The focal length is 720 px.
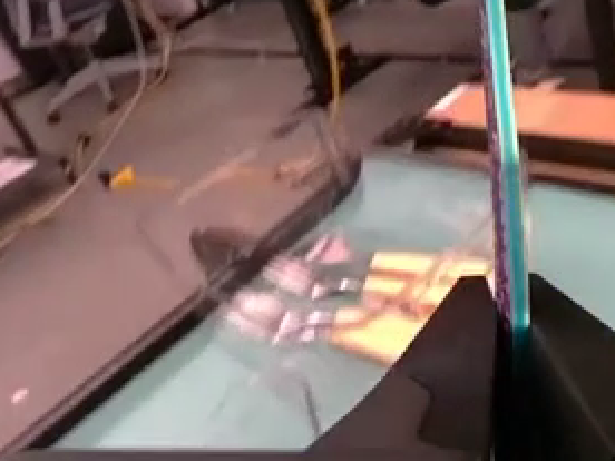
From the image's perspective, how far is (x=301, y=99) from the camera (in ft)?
11.082

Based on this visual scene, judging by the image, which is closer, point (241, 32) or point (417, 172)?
point (417, 172)

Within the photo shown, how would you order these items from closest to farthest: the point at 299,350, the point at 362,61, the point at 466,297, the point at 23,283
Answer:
the point at 466,297 → the point at 299,350 → the point at 23,283 → the point at 362,61

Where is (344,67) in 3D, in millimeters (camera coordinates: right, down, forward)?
(188, -805, 3542)

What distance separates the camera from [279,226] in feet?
2.069

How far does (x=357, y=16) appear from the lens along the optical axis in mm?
4201

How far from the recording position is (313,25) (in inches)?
113.93

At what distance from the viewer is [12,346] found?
8.054 feet

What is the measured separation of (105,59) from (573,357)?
4.702m

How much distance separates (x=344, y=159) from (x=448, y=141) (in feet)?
0.327

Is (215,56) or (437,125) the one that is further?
(215,56)

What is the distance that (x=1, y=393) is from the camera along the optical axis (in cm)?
226.3

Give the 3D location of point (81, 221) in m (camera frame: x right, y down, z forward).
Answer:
(-0.891, -0.043, 3.092)

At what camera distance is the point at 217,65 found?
14.057 feet

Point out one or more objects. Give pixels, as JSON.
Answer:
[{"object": "iridescent blue utensil", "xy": [493, 105]}]

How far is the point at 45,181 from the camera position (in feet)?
11.328

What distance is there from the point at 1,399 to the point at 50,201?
1.331m

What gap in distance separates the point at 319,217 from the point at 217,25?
4666mm
